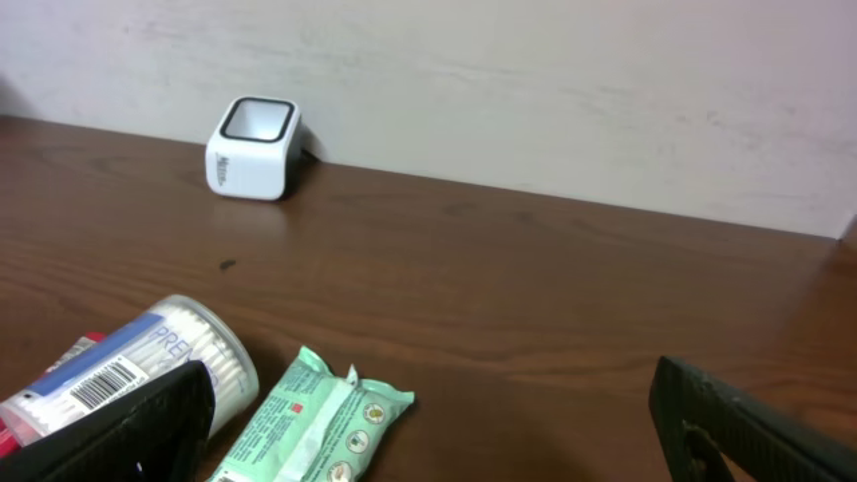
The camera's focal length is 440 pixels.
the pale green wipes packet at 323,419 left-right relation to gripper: left
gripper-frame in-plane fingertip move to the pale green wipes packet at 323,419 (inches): left: 2.2, down: 4.6
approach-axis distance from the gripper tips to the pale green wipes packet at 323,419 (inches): 4.0
